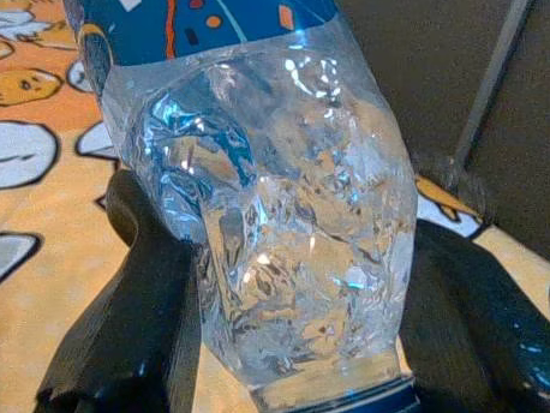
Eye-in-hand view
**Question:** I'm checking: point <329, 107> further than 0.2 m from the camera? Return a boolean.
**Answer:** false

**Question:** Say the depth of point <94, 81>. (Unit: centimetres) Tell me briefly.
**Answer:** The depth of point <94, 81> is 10.7 cm.

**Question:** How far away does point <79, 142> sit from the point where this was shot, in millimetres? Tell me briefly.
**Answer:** Seen from the camera, point <79, 142> lies at a depth of 473 mm.

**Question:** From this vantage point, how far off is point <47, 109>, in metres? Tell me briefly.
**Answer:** Along the camera's viewing axis, point <47, 109> is 0.528 m out.

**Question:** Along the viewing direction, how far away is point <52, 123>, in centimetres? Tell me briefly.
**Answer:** The estimated depth of point <52, 123> from the camera is 50.2 cm.

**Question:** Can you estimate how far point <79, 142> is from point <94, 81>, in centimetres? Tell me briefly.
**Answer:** In the real scene, point <94, 81> and point <79, 142> are separated by 39.7 cm, point to point.

